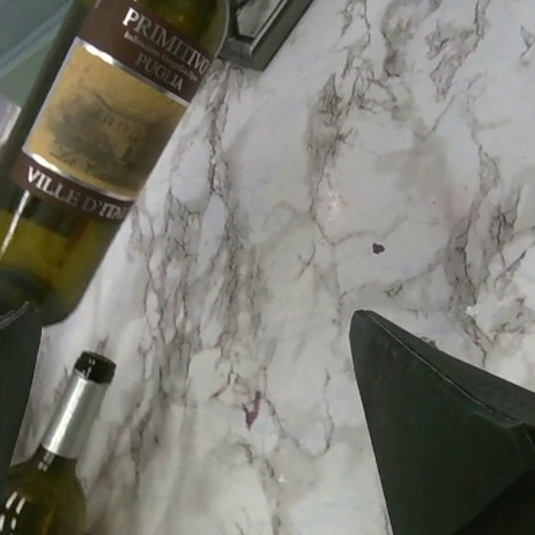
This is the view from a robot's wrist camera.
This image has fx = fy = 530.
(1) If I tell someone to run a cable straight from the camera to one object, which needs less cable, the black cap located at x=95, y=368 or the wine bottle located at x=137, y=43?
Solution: the wine bottle
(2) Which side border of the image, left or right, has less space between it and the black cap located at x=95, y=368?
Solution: left
